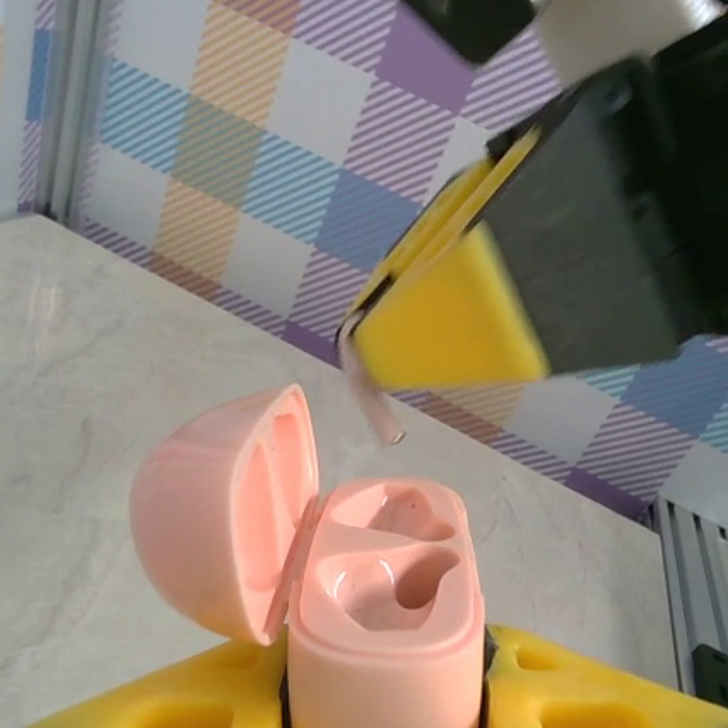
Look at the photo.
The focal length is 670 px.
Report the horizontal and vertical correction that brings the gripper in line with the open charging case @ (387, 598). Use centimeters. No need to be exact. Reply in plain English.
The gripper is lined up with the open charging case @ (387, 598) once it moves 0 cm to the left and 2 cm up.
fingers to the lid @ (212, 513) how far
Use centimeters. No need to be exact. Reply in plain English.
The separation between the fingertips and the lid @ (212, 513) measures 4 cm.
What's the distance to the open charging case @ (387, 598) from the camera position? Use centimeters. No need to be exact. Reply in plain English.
The distance between the lens and the open charging case @ (387, 598) is 8 cm.
